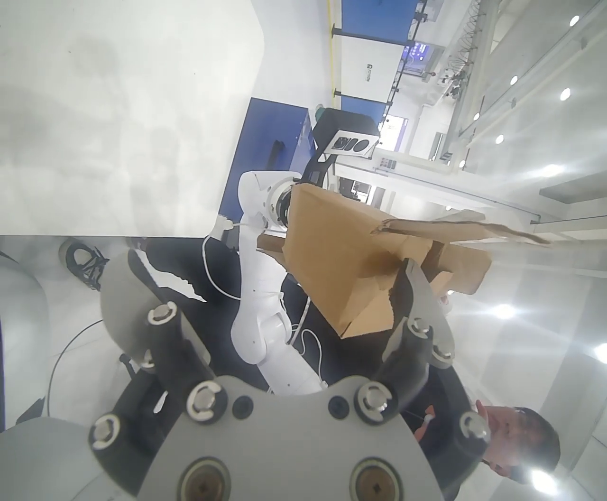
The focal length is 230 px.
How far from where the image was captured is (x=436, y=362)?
78mm

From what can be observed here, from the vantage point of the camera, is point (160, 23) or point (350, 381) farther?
point (160, 23)

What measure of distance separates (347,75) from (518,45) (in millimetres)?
3543

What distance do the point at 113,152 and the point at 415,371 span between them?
1.498 feet

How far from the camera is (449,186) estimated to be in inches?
219.27

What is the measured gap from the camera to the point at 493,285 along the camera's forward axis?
5.539 metres

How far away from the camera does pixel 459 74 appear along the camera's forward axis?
4935mm

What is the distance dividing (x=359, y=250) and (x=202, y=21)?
55.7 cm

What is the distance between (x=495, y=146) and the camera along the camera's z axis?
499.9 cm

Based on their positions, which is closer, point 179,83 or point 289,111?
point 179,83

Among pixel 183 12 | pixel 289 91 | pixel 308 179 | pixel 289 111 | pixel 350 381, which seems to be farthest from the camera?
pixel 289 91

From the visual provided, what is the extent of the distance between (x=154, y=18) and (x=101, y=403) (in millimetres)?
1869

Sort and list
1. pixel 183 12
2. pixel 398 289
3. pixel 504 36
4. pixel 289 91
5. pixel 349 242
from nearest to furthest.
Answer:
1. pixel 398 289
2. pixel 349 242
3. pixel 183 12
4. pixel 289 91
5. pixel 504 36

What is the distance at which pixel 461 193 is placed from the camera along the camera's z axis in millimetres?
5441

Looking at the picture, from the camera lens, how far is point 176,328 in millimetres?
76

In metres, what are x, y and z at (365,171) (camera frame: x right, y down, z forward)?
(1.908, -2.125, 6.064)

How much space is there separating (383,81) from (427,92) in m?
2.771

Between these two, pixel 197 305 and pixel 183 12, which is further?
pixel 197 305

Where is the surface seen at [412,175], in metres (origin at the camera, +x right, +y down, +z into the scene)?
(3.049, -1.929, 5.808)

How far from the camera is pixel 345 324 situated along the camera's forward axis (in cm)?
14.4

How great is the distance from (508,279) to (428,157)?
3738 mm

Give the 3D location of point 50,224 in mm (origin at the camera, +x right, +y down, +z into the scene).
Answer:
(-329, -34, 283)

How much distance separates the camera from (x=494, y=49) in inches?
173.74
